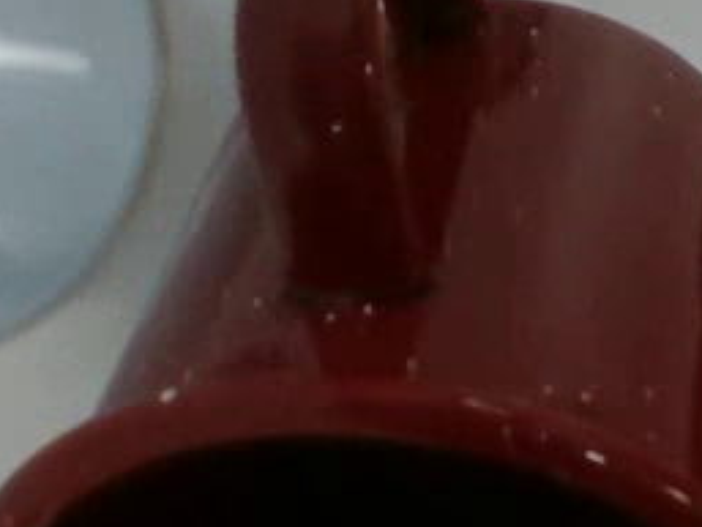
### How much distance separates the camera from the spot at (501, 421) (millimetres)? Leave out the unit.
135

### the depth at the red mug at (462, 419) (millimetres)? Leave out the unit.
135

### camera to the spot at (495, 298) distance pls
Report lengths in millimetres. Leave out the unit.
151

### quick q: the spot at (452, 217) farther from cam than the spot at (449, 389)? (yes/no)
Yes.

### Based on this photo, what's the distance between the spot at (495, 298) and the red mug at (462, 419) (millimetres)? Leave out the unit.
19

